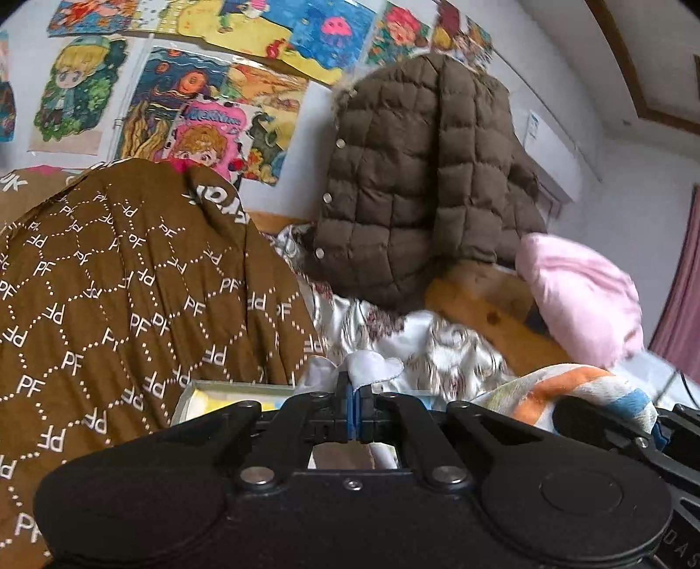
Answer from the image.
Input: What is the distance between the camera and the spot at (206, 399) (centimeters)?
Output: 39
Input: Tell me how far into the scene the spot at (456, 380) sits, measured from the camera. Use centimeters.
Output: 53
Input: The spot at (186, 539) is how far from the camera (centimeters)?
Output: 4
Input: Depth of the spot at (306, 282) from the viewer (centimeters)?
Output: 68
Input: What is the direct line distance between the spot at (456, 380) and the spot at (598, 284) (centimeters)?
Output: 33
